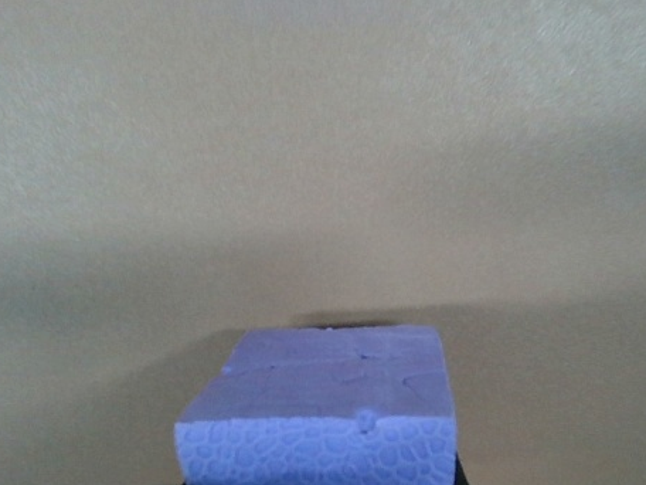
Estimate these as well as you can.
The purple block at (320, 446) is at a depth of 11.1 centimetres.
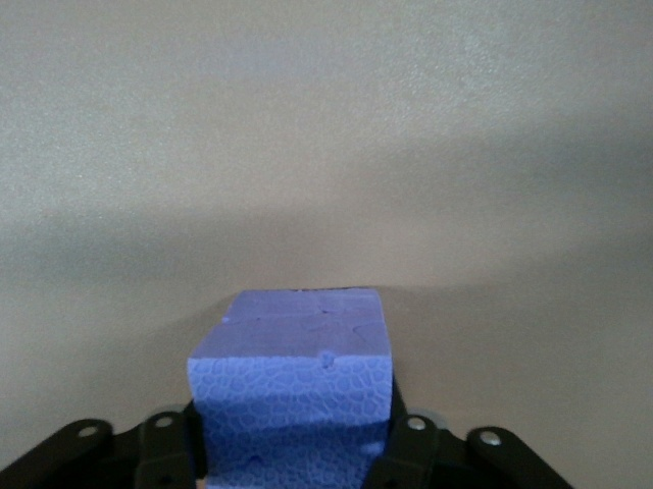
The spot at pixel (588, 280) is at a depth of 16.8 centimetres.
